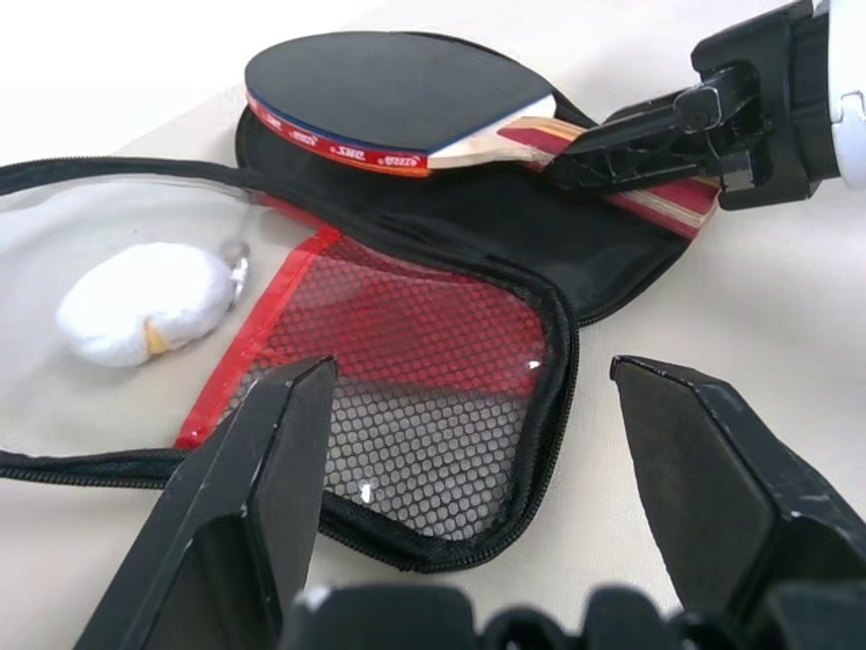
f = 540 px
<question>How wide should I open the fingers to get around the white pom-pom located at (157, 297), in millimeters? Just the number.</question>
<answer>42</answer>
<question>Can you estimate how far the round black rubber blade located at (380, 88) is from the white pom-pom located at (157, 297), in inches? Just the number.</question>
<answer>5.8</answer>
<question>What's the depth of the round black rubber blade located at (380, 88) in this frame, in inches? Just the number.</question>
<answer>10.4</answer>
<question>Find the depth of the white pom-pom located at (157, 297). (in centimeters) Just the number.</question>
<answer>19.7</answer>
